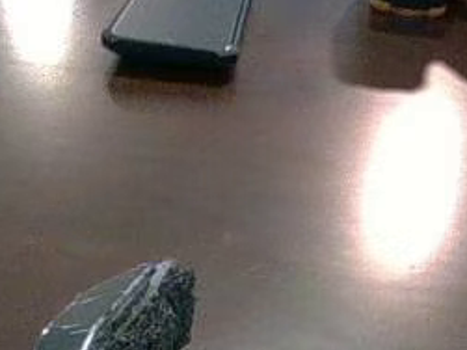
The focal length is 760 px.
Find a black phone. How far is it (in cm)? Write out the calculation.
Location: (181, 12)
Edge pixels: (120, 11), (244, 26)
Span in pixels = sqrt((244 - 120)^2 + (26 - 11)^2) = 125 px
True span ≈ 7.3 cm
Distance = focal length * true span / span in pixels = 760 * 7.3 / 125 = 44.4 cm
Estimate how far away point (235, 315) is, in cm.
26.0
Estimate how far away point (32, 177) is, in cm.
31.8
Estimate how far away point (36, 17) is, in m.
0.458
